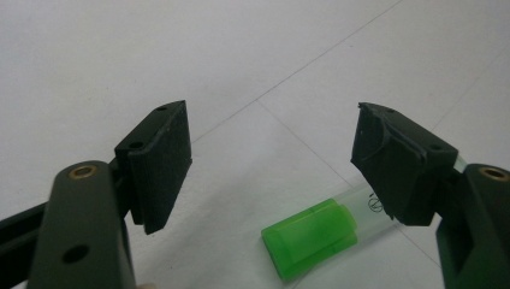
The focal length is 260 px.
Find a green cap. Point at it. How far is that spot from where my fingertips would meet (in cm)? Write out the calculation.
Where the fingertips would meet: at (266, 133), depth ≈ 10.8 cm
Green cap: at (314, 234), depth ≈ 12.3 cm
Forward = object depth - fingertip depth = 12.3 - 10.8 = 1.5 cm
Right of the fingertips ≈ 2.3 cm
Down from the fingertips ≈ 4.7 cm
Straight-line distance = √(forward² + right² + down²) = √(1.5² + 2.3² + 4.7²) = 5.4 cm
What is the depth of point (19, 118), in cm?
16.1
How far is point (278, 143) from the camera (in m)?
0.159
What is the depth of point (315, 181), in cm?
14.8
